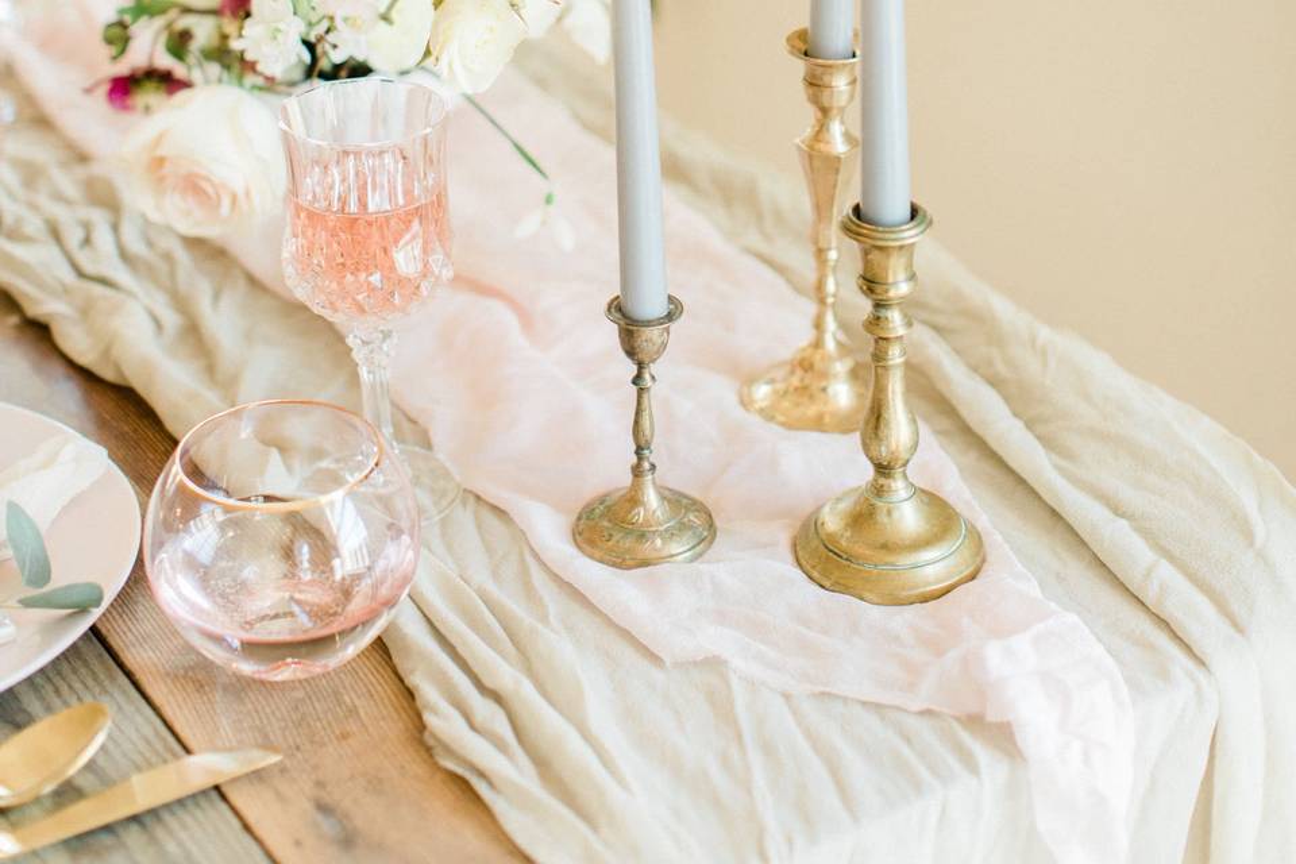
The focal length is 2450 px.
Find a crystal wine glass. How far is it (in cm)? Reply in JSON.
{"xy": [369, 227], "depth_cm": 99.3}
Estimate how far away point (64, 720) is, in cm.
90.2
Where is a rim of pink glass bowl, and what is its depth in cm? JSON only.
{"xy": [296, 502], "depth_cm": 85.8}
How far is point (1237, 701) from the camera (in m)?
0.936
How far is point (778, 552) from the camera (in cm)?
99.4
